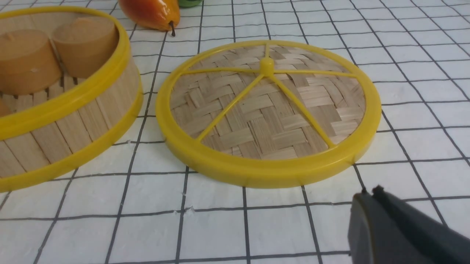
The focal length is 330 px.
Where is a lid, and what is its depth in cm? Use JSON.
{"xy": [267, 110], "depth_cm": 29.3}
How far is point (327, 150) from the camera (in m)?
0.266
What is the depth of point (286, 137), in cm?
27.6
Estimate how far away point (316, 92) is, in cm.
31.1
